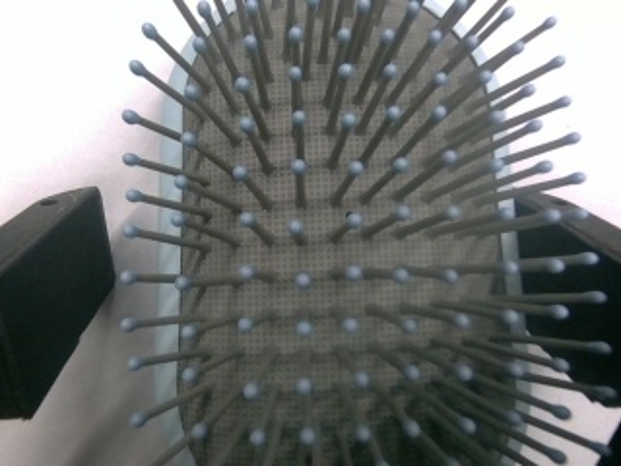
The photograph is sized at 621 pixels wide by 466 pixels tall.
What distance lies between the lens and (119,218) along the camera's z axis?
94 millimetres

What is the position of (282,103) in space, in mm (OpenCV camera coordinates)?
(-5, -24, 78)

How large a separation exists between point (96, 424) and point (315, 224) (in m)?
0.064

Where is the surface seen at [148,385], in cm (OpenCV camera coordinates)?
(-3.5, 3.3, 8.9)

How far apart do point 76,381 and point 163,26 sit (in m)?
0.087

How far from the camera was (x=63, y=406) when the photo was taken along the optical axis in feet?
0.282

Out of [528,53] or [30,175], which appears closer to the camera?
[30,175]

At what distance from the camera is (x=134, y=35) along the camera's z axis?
0.102 metres

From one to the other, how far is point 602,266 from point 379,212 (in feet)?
0.109

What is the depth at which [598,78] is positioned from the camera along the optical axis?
11.6 cm

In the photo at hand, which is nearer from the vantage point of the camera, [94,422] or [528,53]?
[94,422]

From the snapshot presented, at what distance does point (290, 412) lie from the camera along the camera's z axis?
77 millimetres

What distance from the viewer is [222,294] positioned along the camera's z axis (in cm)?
7.4

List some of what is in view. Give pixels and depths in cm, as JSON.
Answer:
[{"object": "hairbrush", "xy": [354, 253], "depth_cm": 7.5}]

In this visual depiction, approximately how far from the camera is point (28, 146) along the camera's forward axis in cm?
9.4

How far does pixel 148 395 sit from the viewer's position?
88 millimetres

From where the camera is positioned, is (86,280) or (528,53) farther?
(528,53)

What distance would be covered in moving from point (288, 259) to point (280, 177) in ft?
0.049
